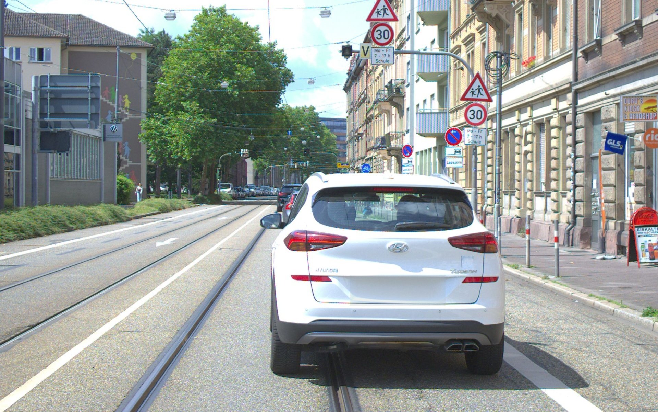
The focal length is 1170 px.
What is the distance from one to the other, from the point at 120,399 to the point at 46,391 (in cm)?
69

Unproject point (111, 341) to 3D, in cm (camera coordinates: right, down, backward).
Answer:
(-211, 136, -1152)

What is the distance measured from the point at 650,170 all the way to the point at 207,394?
55.8 ft

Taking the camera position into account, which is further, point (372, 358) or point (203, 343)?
point (203, 343)

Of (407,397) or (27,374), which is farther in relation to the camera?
(27,374)

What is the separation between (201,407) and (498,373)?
89.0 inches

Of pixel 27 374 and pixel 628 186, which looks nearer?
pixel 27 374

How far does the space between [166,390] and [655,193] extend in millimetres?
16728

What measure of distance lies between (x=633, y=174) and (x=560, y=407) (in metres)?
18.1

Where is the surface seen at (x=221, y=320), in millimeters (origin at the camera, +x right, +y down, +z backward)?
(-1230, 1376, -13772)

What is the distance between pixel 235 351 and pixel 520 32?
93.7 feet

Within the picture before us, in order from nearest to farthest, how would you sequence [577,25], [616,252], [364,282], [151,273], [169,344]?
1. [364,282]
2. [169,344]
3. [151,273]
4. [616,252]
5. [577,25]

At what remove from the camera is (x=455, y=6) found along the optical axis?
53.2 metres

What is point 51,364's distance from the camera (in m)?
9.91

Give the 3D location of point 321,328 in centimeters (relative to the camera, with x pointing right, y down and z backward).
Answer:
(-4, 90, -838)

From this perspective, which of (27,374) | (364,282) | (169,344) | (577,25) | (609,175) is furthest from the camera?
(577,25)

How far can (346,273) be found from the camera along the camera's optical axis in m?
8.37

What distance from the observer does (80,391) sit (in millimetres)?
8830

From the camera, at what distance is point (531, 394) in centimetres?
898

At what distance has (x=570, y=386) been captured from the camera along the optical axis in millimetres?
9397

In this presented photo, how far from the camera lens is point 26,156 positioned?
54.7 metres

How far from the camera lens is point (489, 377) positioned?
8900 mm

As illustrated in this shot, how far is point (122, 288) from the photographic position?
17.3 metres
